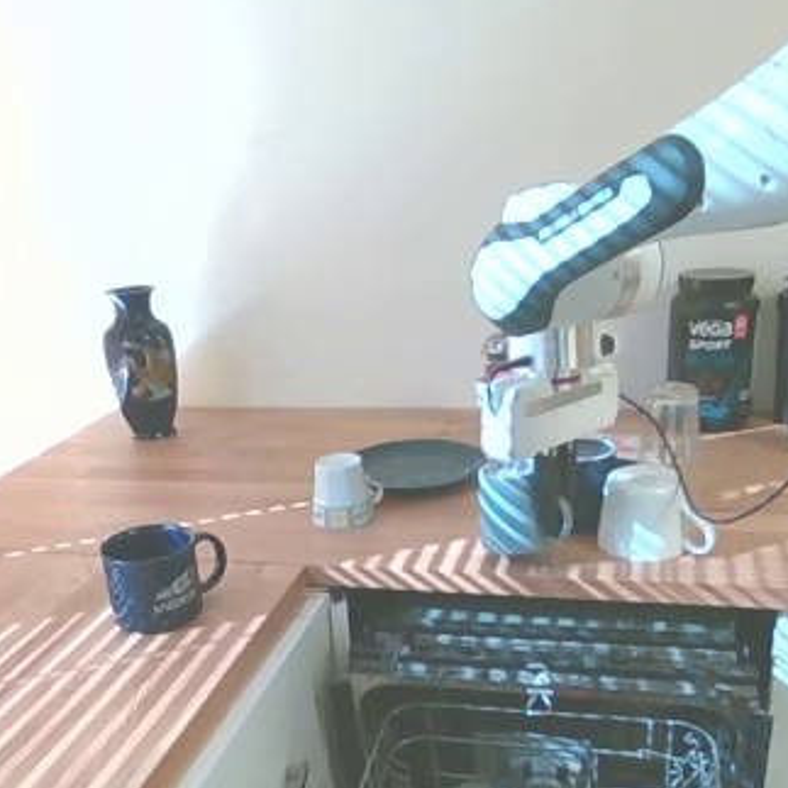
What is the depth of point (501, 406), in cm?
93.5
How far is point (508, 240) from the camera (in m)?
0.811
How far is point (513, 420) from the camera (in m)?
0.937
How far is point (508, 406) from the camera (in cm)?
93.1
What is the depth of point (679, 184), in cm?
67.3
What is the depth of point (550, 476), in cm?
101.5
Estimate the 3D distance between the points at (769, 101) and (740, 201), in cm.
6.5
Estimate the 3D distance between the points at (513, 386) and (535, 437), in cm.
6.2
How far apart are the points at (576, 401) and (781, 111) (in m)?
0.408
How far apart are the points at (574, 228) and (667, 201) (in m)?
0.085
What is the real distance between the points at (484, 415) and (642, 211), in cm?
29.1
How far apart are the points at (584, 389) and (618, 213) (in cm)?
31.4
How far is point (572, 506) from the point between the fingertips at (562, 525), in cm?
2.5
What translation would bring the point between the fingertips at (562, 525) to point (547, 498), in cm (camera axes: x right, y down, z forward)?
-1.9, -2.9, -1.5
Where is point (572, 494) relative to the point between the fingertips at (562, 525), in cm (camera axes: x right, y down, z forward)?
0.8, -3.4, -1.4
